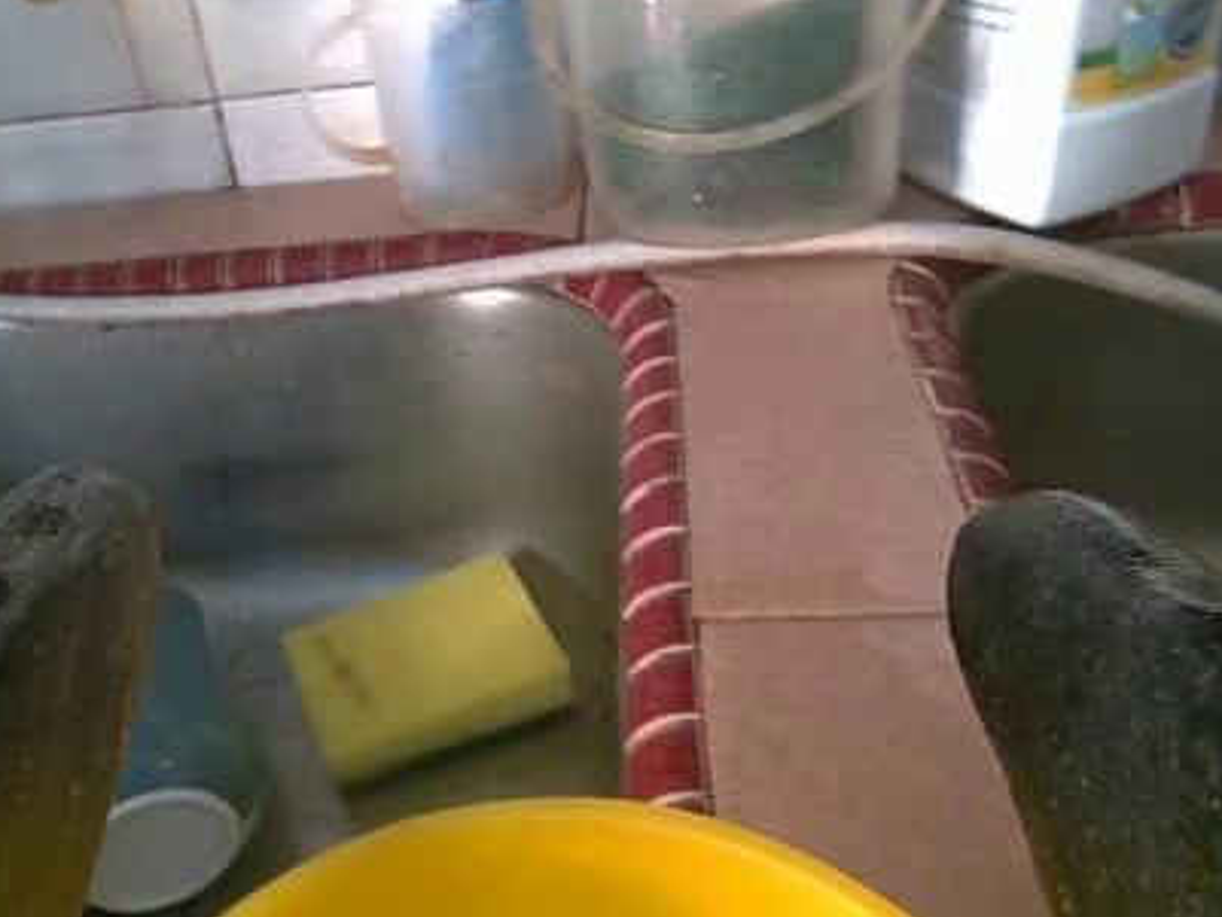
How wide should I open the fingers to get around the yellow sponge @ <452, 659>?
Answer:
90 millimetres
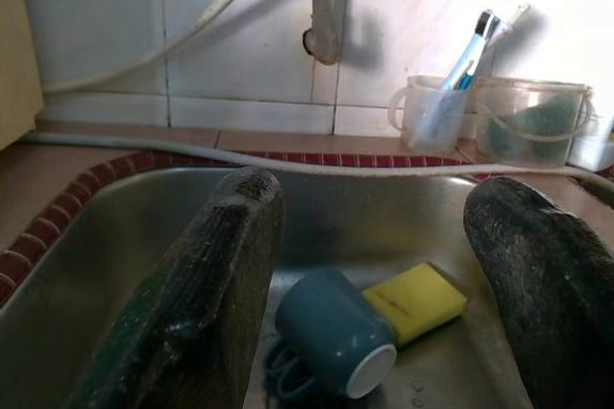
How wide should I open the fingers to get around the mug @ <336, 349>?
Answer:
105 millimetres
